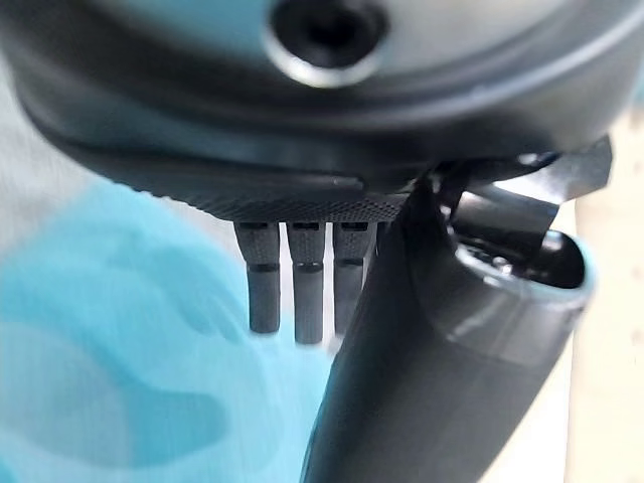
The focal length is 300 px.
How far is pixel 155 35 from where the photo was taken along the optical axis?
42 mm

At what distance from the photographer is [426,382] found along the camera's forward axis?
0.061 metres

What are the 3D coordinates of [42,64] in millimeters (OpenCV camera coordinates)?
(-46, -29, 46)

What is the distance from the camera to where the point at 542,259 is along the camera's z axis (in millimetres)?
64

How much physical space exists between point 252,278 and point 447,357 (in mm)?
102

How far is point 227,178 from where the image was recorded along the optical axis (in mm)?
65

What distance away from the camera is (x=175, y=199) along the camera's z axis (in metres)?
0.075

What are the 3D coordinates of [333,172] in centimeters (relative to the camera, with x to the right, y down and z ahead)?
(-0.1, -1.7, 6.5)

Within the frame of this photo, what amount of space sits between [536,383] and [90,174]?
0.272 m

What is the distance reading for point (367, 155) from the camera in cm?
5.9

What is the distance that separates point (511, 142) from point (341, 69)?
0.107 feet

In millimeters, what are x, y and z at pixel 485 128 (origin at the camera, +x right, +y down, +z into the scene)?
(25, -21, 52)

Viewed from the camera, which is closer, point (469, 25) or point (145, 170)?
point (469, 25)

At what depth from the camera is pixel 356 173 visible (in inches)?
2.57

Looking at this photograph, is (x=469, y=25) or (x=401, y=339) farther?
(x=401, y=339)

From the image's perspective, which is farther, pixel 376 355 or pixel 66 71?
pixel 376 355

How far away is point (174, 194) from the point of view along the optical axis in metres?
0.072

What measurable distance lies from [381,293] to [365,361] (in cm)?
1.7

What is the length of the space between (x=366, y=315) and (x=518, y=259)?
0.114 feet

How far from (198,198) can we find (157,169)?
14 millimetres

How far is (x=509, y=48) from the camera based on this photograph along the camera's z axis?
4.2 cm
